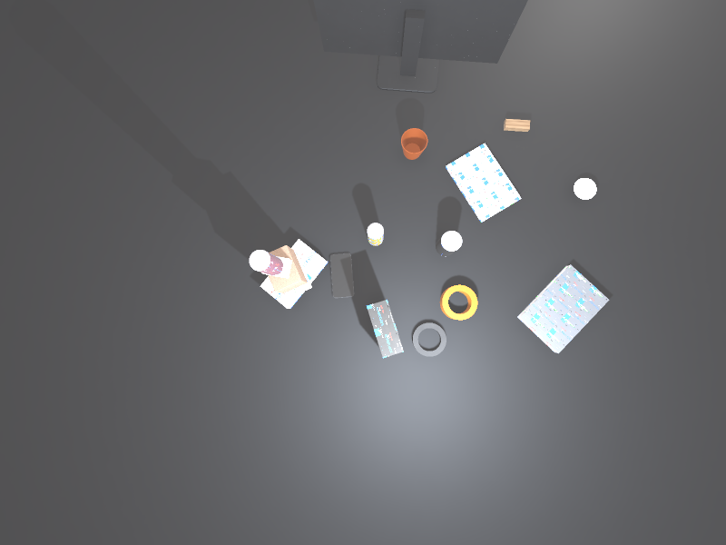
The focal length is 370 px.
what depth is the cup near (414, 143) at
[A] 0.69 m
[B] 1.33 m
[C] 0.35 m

B

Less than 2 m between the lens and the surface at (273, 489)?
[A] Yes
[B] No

A

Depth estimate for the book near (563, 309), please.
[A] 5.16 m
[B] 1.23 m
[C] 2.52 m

B

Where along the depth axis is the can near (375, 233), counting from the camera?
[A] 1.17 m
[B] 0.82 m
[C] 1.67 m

A

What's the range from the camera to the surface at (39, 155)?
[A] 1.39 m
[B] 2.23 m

A

